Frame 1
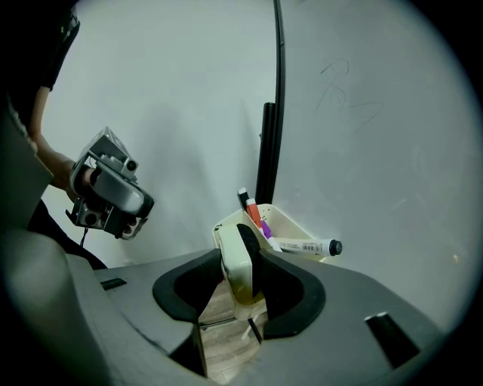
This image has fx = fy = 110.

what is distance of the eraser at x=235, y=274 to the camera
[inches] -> approximately 3.5 inches
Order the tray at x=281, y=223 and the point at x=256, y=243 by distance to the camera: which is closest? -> the point at x=256, y=243
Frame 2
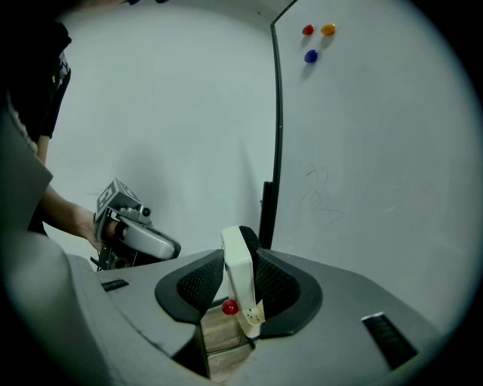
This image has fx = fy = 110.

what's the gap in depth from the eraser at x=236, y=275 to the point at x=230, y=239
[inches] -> approximately 0.8 inches
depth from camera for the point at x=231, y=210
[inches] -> approximately 28.6 inches
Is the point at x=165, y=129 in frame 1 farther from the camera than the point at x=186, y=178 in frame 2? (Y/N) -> N
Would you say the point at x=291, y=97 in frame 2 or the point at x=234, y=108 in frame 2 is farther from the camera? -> the point at x=234, y=108 in frame 2
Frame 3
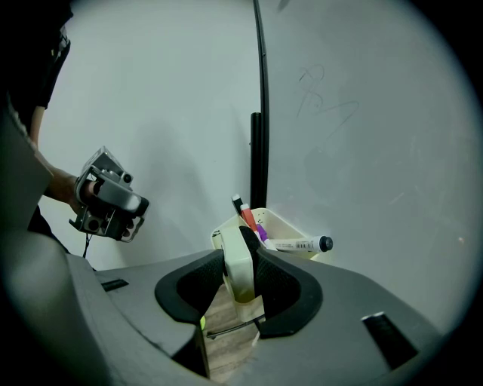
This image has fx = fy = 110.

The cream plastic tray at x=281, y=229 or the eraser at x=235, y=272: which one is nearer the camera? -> the eraser
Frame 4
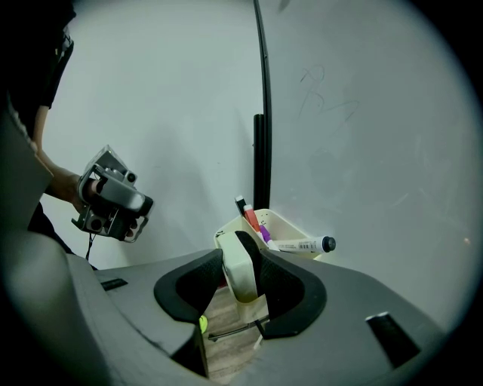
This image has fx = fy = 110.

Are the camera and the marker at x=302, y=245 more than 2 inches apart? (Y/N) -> Y
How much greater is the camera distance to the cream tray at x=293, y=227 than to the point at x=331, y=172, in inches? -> approximately 2.1 inches
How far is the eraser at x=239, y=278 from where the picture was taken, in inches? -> approximately 3.6 inches
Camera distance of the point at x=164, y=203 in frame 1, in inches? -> approximately 21.6 inches
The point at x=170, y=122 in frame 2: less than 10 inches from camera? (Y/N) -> N
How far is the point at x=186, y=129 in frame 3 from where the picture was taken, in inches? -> approximately 19.6 inches
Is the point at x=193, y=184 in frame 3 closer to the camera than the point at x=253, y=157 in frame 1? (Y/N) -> Y
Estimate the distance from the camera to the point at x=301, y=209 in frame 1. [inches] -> approximately 5.1 inches
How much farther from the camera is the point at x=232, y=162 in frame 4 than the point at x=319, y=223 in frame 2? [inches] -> 20.2 inches
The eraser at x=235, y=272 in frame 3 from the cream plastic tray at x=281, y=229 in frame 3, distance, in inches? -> approximately 3.8 inches
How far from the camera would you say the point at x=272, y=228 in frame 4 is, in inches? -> approximately 7.5 inches
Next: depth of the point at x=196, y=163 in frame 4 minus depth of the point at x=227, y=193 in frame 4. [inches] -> approximately -4.7 inches
